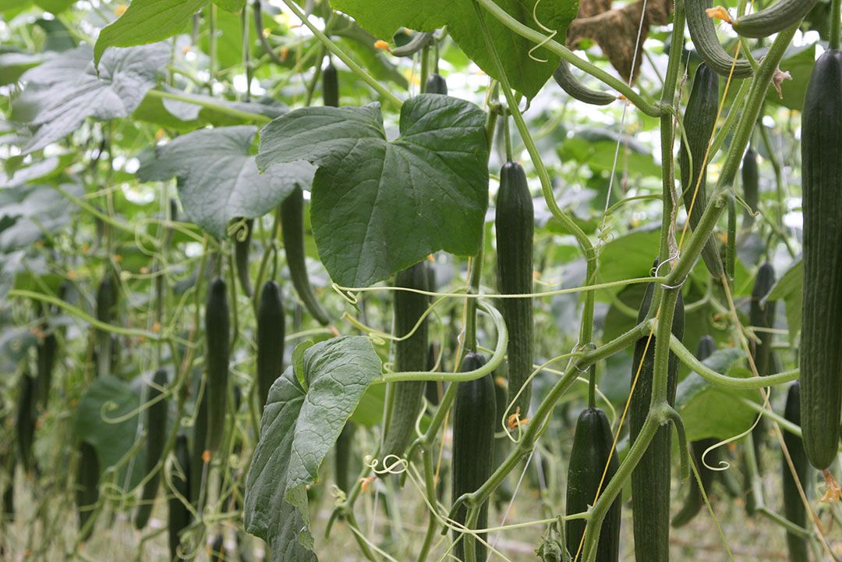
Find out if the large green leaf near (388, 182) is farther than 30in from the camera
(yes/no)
yes
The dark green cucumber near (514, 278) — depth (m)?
1.515m
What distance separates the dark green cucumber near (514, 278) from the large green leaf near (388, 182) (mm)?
204mm
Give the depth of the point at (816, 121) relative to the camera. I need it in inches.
48.3in
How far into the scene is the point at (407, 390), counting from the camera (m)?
1.662m
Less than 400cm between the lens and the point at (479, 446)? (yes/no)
yes
